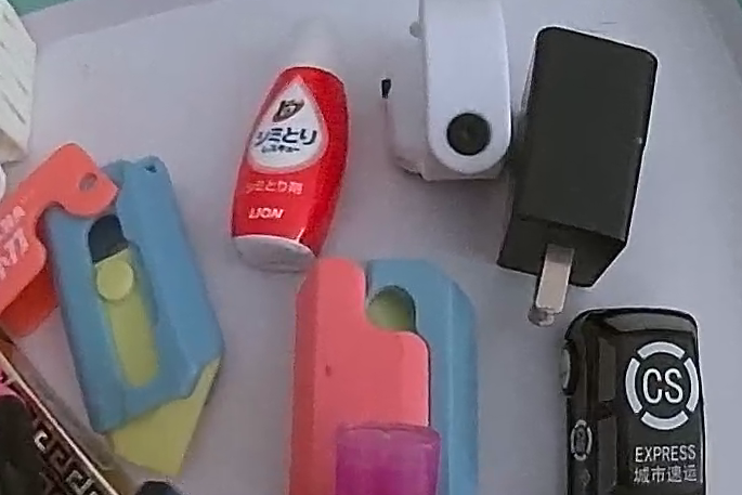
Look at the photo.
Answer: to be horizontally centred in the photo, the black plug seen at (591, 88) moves left.
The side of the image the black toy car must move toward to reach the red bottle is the left.
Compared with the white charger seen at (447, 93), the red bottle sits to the left in the photo.
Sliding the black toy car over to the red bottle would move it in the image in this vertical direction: up.
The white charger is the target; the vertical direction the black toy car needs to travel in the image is up.
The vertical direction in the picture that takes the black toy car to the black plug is up.
